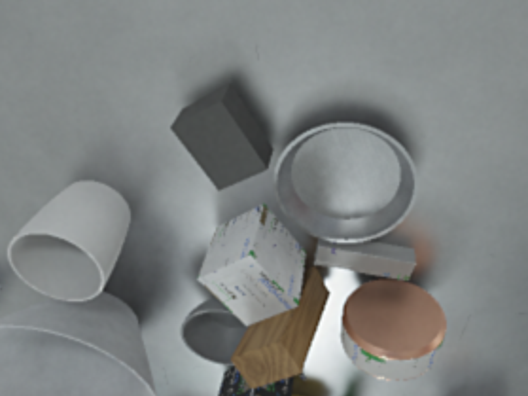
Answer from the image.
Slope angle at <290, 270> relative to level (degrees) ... 90
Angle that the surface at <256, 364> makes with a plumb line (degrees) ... 74
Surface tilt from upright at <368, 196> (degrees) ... 90
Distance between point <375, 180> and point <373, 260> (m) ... 0.068
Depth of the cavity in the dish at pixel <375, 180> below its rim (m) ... 0.015
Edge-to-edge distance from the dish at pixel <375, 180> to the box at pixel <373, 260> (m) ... 0.007
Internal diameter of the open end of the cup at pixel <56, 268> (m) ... 0.067
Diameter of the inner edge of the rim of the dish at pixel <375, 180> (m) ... 0.100
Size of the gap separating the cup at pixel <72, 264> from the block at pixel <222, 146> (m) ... 0.090
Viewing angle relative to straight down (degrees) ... 37
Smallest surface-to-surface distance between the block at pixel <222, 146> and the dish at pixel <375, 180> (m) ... 0.005
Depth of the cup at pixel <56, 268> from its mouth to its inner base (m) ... 0.070
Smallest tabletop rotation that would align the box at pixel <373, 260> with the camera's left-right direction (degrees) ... 5
